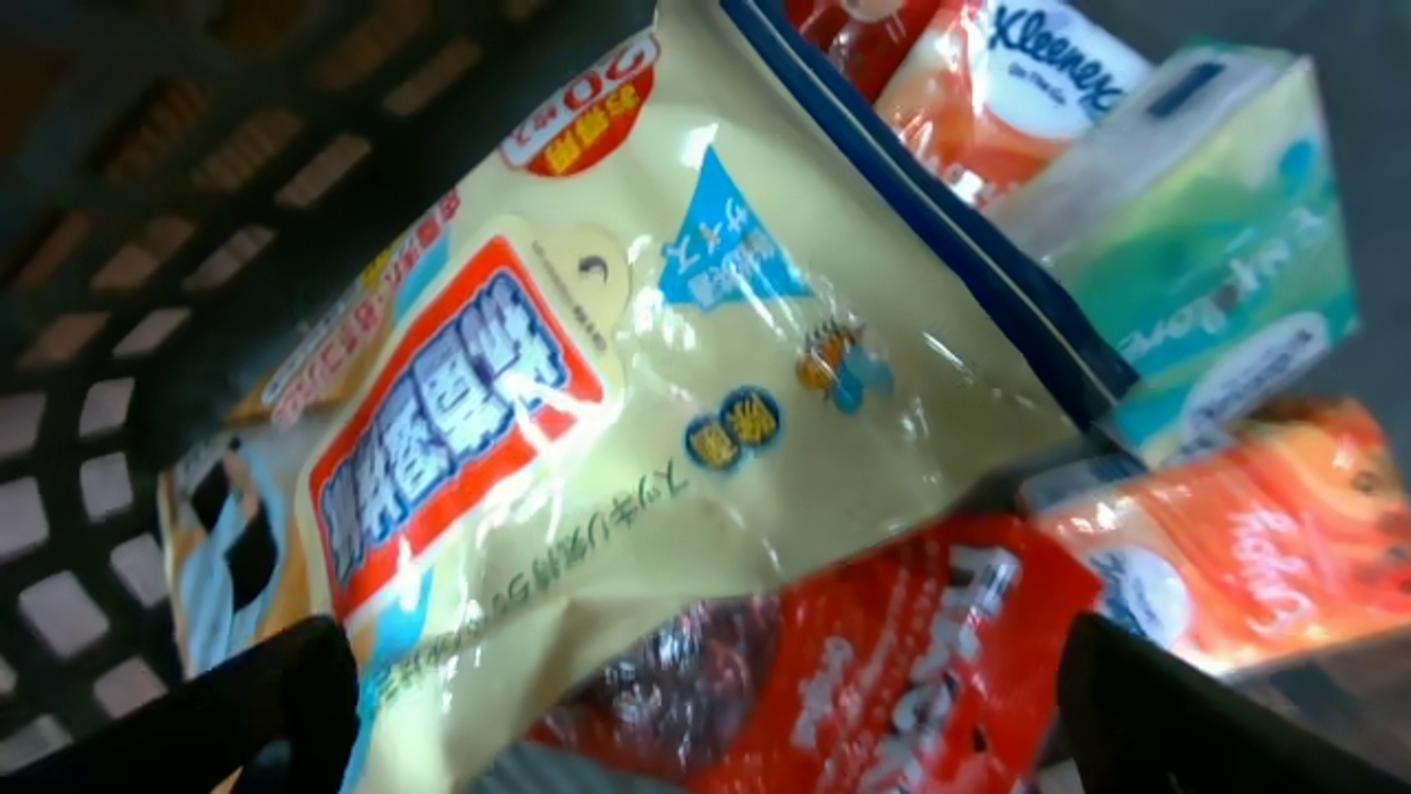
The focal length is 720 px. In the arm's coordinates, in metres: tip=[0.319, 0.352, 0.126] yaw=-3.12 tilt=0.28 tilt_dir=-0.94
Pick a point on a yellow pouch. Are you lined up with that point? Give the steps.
Yellow pouch: pixel (662, 398)
Spot straight below the gripper: (734, 540)
Error right in the image ~ -0.013 m
Error up in the image ~ 0.025 m
Image right, in the arm's axes = (cos(yaw), sin(yaw)) = (cos(-3.12), sin(-3.12)) = (-1.000, -0.022)
Image up, in the arm's axes = (-sin(yaw), cos(yaw)) = (0.022, -1.000)
Move = error right * image right + error up * image up = -0.013 * (-1.000, -0.022) + 0.025 * (0.022, -1.000) = (0.014, -0.025) m
Goal = tip + move = (0.319, 0.352) + (0.014, -0.025) = (0.333, 0.327) m
Distance to move = sqrt(0.014**2 + (-0.025)**2) = 0.029 m
Lined up (within 0.02 m)? 0.029 >= 0.02, so no
